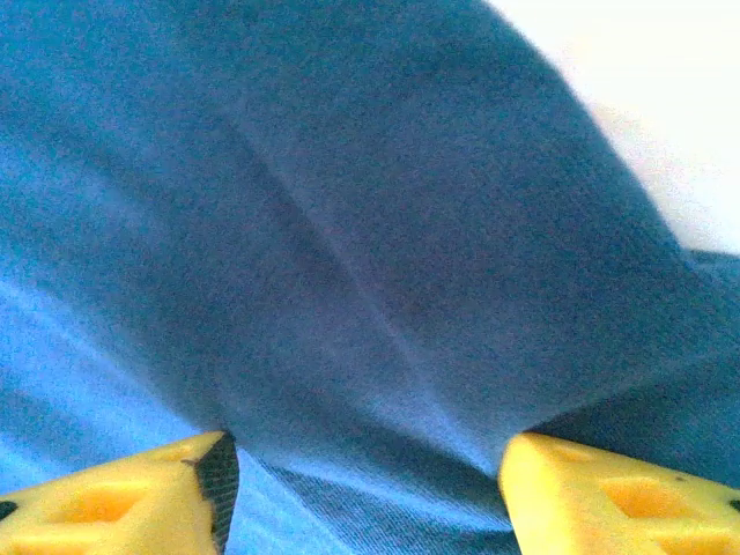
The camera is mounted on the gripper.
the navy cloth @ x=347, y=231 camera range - 3.0 in
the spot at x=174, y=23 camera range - 2.7 in
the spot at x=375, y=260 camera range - 3.0 in
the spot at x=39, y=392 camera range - 4.2 in
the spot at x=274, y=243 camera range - 3.2 in
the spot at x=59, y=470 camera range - 4.4 in
